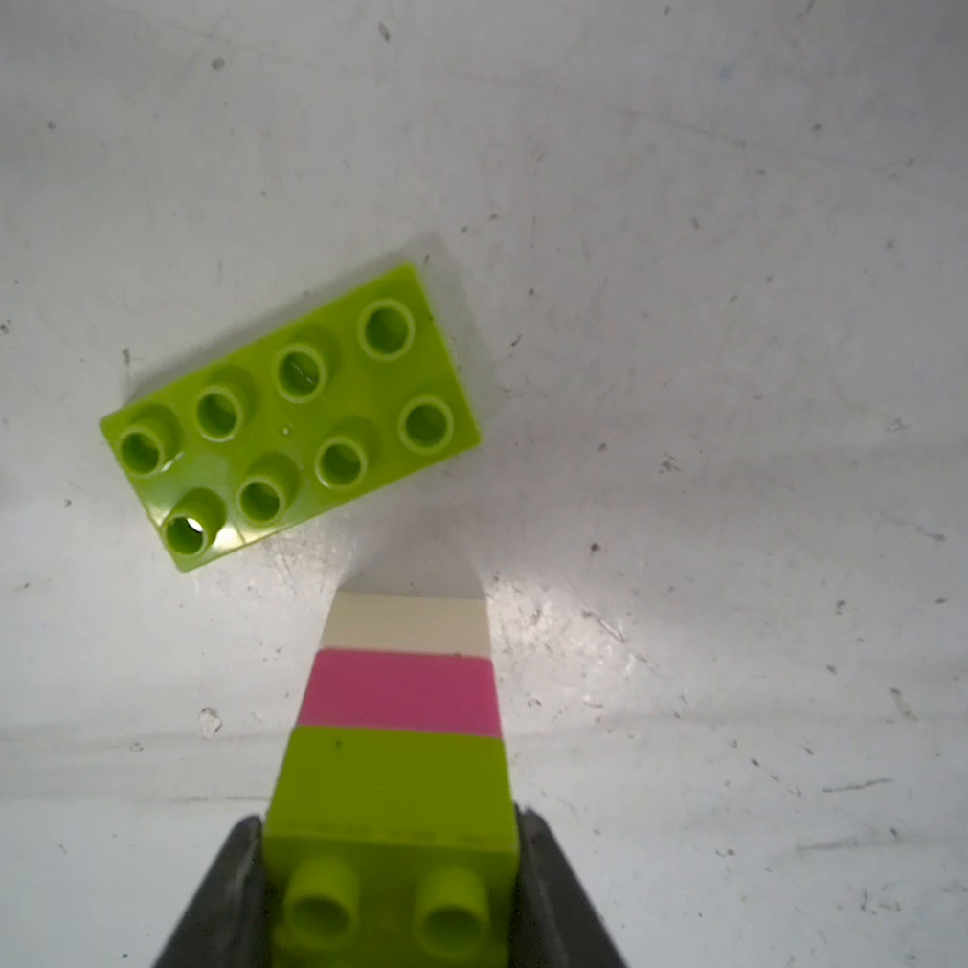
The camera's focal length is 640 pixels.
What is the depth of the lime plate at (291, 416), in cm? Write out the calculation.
Actual span: about 6.2 cm
Opposite edges: (143, 507), (448, 349)
Span in the image = sqrt((448 - 143)^2 + (507 - 349)^2) = 343 px
Distance = focal length * actual span / span in the image = 640 * 6.2 / 343 = 11.6 cm
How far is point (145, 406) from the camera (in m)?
0.114
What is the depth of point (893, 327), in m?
0.109
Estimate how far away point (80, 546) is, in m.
0.134
